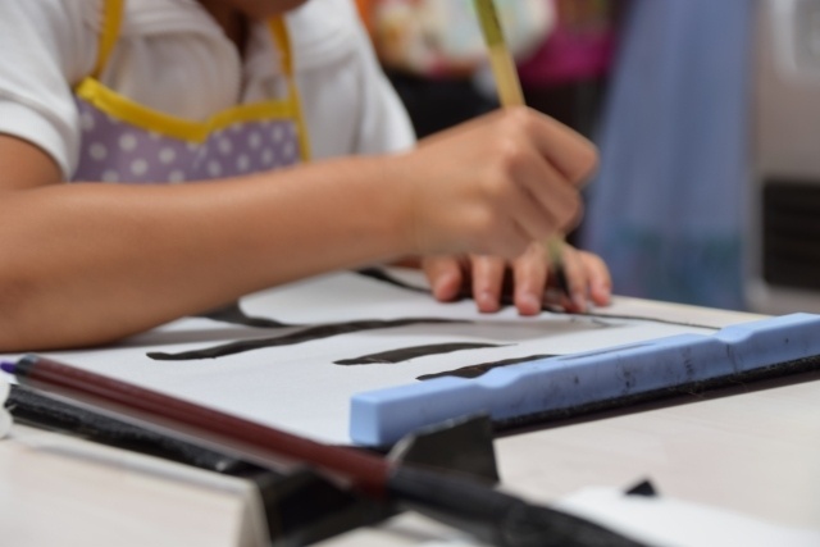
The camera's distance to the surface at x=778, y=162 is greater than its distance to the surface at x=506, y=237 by 55.8 cm.
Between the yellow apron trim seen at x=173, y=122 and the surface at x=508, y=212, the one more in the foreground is the surface at x=508, y=212.
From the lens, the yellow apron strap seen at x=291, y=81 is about 126.6 cm away.
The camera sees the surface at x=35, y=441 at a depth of 84.7 cm.
